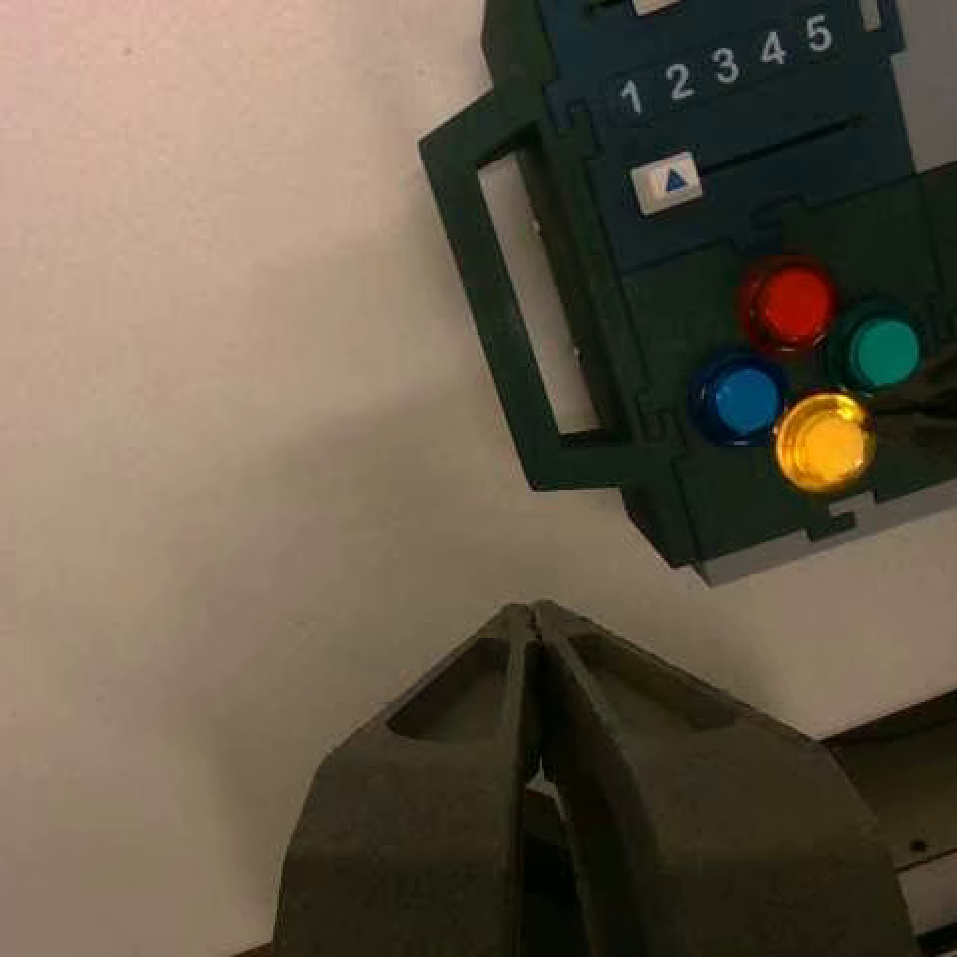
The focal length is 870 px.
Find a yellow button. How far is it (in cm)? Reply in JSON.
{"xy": [822, 427], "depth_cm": 27.7}
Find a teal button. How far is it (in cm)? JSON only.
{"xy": [886, 339], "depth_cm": 27.1}
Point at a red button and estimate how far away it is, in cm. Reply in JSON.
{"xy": [786, 290], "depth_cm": 26.6}
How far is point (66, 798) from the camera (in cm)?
38.6
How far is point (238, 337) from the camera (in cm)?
34.8
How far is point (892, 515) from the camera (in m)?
0.291
